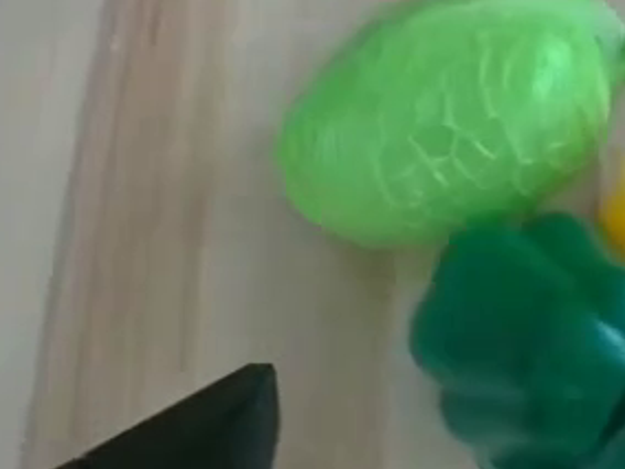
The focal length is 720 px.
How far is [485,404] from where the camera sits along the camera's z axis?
10.9 cm

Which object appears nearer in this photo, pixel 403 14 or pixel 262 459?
pixel 262 459

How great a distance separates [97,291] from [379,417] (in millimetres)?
69

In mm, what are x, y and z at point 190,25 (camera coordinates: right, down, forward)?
(-29, -52, 192)

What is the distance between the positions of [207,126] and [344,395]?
0.238ft

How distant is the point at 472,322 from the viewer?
111mm

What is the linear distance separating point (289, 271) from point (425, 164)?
5.2 centimetres

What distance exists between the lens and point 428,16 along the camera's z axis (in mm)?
130

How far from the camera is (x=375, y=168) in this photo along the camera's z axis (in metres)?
0.13

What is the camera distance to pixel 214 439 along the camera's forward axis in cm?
8.4

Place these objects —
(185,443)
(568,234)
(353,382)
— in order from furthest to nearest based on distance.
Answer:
1. (353,382)
2. (568,234)
3. (185,443)

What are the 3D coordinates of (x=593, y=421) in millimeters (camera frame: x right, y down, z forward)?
(40, 27, 97)

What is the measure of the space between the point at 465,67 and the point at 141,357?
0.306 ft

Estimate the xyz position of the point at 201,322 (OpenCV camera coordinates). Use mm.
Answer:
(-23, 20, 165)

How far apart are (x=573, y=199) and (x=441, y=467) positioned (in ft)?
0.22

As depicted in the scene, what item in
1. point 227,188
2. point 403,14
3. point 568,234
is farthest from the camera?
point 227,188

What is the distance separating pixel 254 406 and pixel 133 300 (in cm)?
8.2

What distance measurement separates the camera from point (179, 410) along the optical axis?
0.298ft

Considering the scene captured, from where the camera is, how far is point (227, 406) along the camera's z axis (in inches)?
3.58

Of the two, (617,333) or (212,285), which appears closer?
(617,333)

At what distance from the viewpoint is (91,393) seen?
0.540 ft

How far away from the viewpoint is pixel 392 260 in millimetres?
162

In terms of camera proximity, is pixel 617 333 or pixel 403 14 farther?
pixel 403 14
